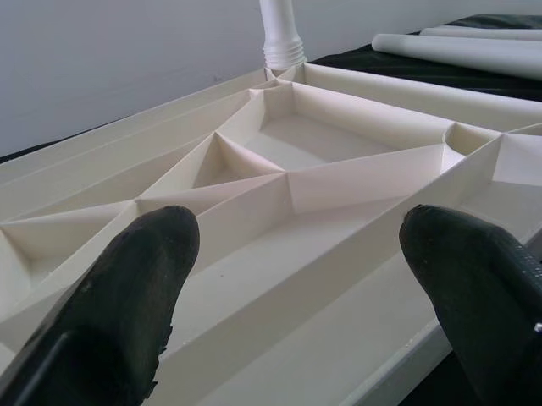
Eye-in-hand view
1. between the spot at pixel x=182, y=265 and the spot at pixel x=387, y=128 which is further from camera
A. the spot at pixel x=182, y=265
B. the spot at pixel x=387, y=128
B. the spot at pixel x=387, y=128
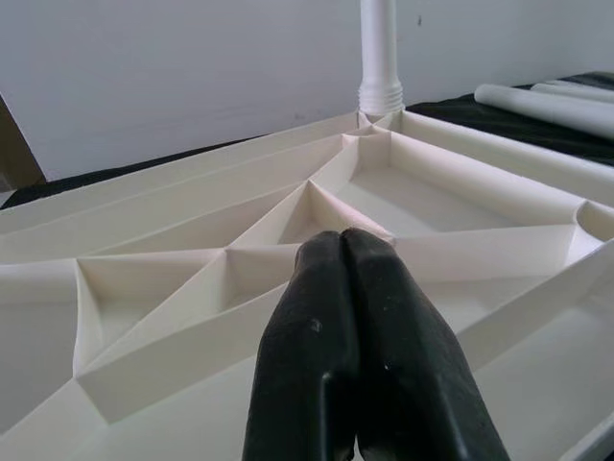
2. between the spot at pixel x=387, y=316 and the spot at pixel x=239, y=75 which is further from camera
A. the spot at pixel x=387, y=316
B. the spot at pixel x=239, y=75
B. the spot at pixel x=239, y=75
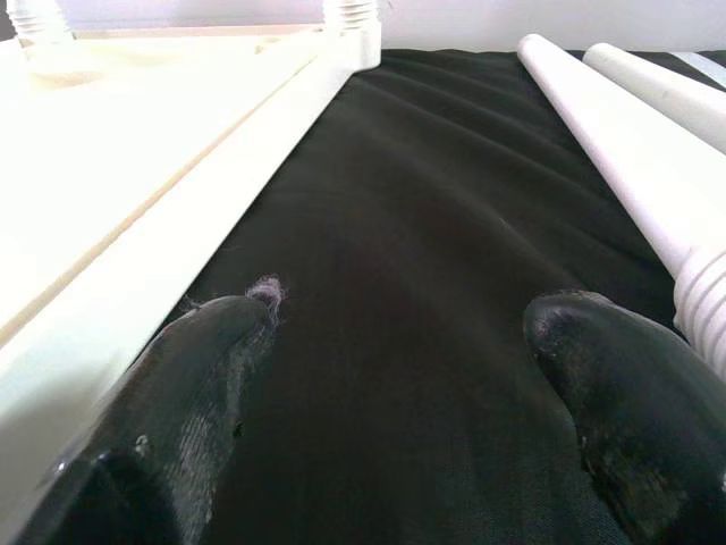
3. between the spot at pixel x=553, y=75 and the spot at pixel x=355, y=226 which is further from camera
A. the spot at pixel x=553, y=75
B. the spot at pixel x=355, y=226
A. the spot at pixel x=553, y=75
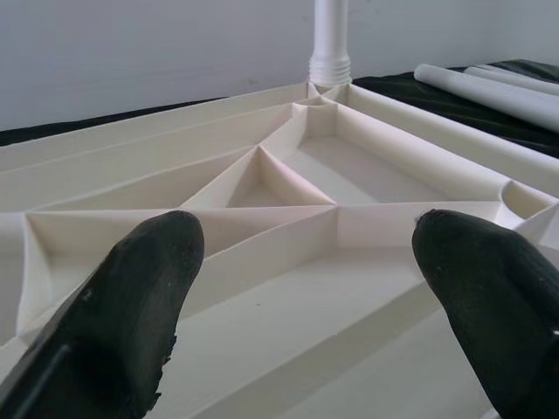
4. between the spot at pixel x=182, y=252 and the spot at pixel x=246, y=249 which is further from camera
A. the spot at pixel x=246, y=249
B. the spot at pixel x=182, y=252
A. the spot at pixel x=246, y=249
